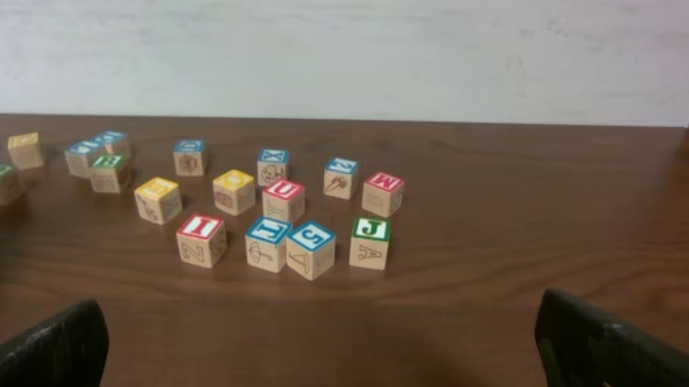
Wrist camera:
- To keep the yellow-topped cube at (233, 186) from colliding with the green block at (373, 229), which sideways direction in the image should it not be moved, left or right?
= right
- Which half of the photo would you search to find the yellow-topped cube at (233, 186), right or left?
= left
